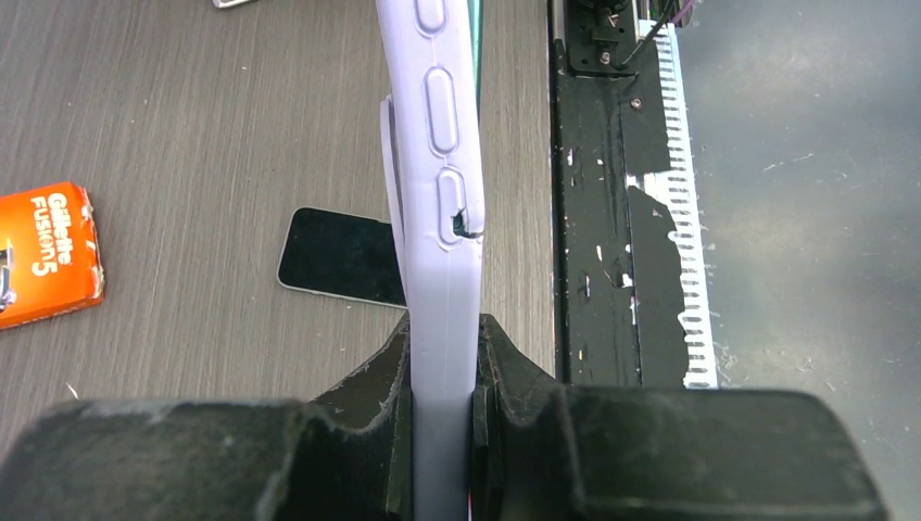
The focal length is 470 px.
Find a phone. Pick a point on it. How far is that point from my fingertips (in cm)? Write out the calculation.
Where the fingertips would meet: at (450, 319), depth ≈ 14.9 cm
Phone: at (337, 263), depth ≈ 39.0 cm
Forward = object depth − fingertip depth = 39.0 − 14.9 = 24.1 cm
Right of the fingertips ≈ -9.9 cm
Down from the fingertips ≈ -1.7 cm
Distance = √(forward² + right² + down²) = √(24.1² + (-9.9)² + (-1.7)²) = 26.1 cm
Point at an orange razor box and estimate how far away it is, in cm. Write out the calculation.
Pixel: (49, 249)
Edges: (33, 189), (54, 315)
Span in pixels = √((54 − 33)² + (315 − 189)²) = 128 px
Physical span ≈ 10.3 cm
Distance = focal length × physical span ÷ span in pixels = 470 × 10.3 ÷ 128 = 37.8 cm
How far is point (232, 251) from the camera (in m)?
0.393
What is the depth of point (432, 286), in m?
0.077
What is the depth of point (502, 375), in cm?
9.1
